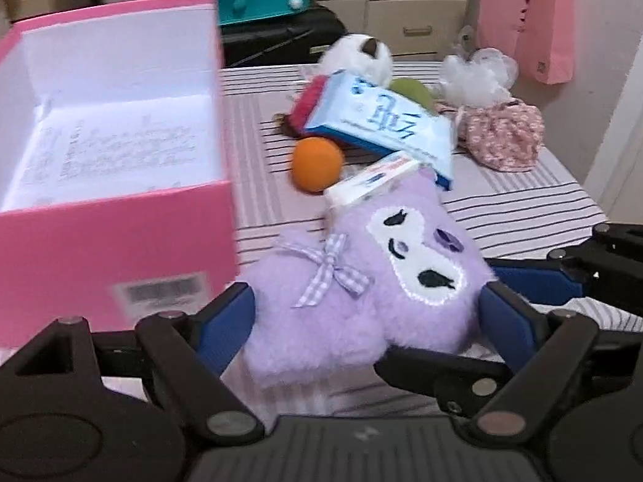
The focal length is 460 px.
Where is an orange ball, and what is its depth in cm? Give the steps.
Position in the image: (317, 165)
Opposite edges: (313, 192), (320, 137)
Apparent span = √((320 - 313)² + (192 - 137)²) = 55 px
Physical span ≈ 4.2 cm
Depth = focal length · physical span / apparent span = 460 · 4.2 / 55 = 35.1 cm
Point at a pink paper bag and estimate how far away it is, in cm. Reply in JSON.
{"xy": [529, 19], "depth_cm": 100.9}
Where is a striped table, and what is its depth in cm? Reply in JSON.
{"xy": [513, 204], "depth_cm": 37.1}
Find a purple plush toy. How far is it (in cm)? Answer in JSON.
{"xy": [378, 290], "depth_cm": 15.2}
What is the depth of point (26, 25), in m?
0.337
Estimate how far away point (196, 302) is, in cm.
22.8
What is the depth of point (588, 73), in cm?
94.7
